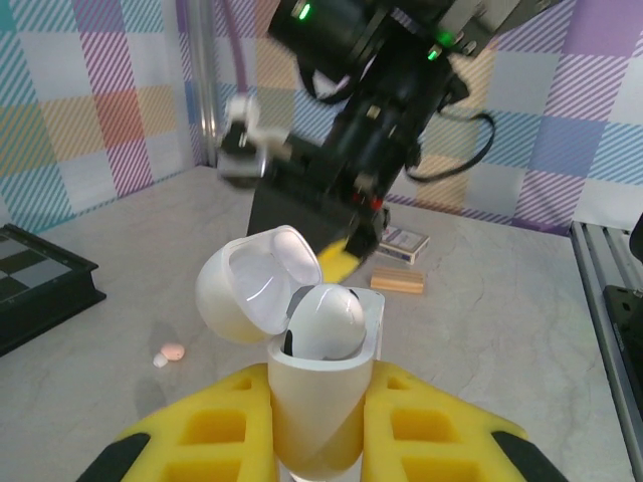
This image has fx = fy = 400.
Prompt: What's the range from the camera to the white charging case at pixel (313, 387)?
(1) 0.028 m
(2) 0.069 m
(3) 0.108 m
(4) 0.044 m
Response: (2)

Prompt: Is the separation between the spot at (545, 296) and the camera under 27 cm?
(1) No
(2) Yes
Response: (1)

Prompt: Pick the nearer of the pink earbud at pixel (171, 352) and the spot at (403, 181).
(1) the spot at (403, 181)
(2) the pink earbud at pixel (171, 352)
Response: (2)

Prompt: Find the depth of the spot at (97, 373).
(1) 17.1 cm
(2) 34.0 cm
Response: (2)

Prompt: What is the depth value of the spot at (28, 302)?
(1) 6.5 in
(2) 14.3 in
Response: (2)

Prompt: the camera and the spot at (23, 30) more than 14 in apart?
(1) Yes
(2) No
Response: (1)

